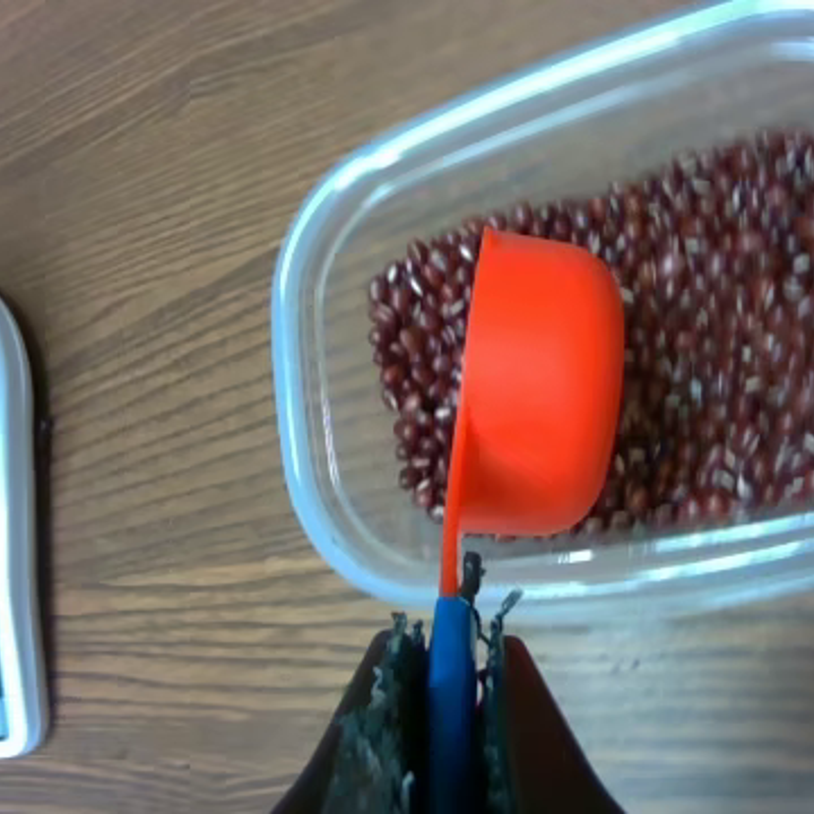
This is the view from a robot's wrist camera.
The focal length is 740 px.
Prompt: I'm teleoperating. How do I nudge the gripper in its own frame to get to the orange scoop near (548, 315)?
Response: right: 1.3 centimetres, up: 3.1 centimetres, forward: 5.5 centimetres

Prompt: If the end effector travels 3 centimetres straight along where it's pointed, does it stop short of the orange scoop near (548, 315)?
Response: yes

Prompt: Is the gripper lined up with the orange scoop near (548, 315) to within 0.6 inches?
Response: no

